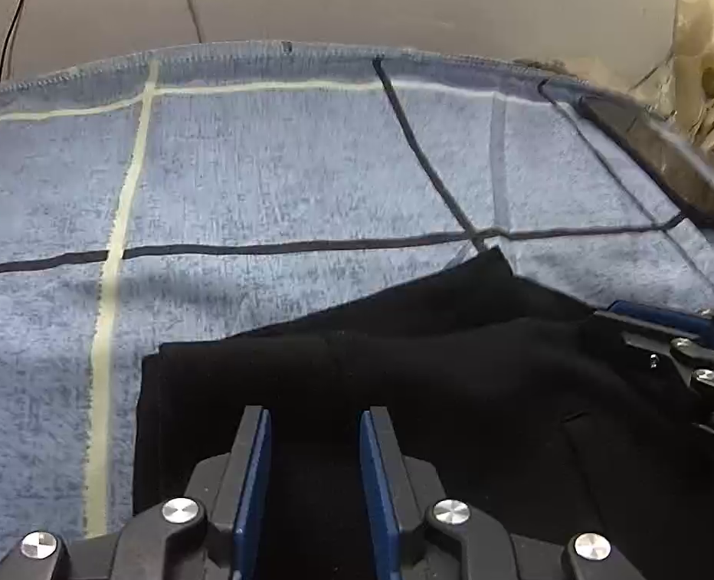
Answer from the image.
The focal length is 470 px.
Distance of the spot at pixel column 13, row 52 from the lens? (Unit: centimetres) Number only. 39.6
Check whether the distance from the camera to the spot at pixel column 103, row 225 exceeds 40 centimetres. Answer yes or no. No.
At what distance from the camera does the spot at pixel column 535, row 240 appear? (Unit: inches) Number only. 9.2
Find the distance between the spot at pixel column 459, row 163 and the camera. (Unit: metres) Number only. 0.272
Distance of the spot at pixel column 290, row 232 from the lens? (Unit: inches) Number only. 8.3
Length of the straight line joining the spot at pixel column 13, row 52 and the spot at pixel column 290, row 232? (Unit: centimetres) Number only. 48.9
